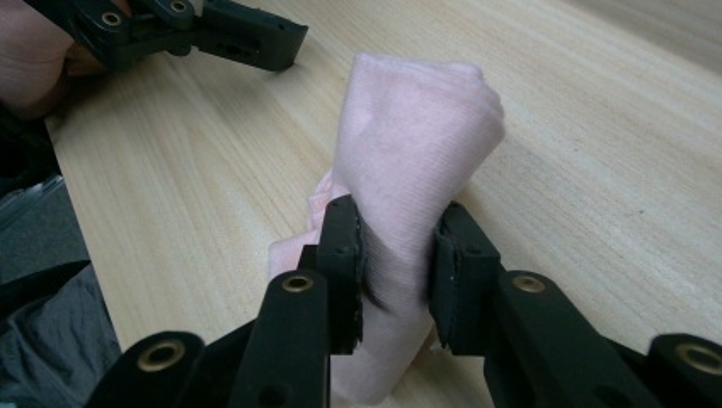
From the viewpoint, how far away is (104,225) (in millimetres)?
163

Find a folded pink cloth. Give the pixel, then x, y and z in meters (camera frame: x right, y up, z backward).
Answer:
(418, 145), at (0.013, 0.013, -0.081)

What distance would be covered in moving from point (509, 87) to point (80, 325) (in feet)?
0.838

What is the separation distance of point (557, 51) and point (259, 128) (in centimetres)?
11.9

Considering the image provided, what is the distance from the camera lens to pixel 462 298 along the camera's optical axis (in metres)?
0.071

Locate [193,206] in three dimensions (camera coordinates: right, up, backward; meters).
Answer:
(-0.069, -0.001, -0.153)

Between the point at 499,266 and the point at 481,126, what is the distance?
0.030m

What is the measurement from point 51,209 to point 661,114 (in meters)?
1.467

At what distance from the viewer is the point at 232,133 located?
6.35 inches

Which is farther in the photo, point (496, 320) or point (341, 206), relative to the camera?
point (341, 206)

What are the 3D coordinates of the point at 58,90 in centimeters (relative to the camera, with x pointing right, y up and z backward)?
(-16.0, 6.0, -19.5)

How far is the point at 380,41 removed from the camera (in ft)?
0.516

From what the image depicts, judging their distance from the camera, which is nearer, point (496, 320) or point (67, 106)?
point (496, 320)

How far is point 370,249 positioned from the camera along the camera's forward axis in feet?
0.280

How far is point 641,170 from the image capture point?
0.109m

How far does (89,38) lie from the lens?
120 millimetres

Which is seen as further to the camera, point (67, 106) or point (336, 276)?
point (67, 106)

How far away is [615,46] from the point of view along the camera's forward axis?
0.413ft
